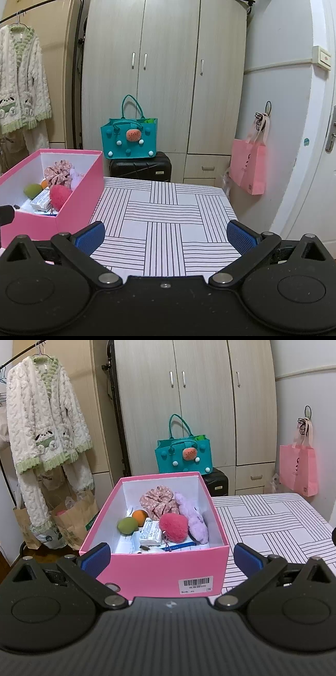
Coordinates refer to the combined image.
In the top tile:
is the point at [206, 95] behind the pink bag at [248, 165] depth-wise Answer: yes
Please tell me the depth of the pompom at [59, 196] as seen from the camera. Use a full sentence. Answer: The distance from the camera to the pompom at [59, 196] comes out to 0.356 m.
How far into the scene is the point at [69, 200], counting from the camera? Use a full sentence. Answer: In this image, the depth of the point at [69, 200] is roughly 0.272 m.
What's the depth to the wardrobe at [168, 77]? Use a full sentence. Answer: The wardrobe at [168, 77] is at a depth of 1.065 m.
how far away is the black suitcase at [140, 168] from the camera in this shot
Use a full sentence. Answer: The camera is separated from the black suitcase at [140, 168] by 1.030 m.
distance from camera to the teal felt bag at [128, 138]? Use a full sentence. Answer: The depth of the teal felt bag at [128, 138] is 0.957 m.
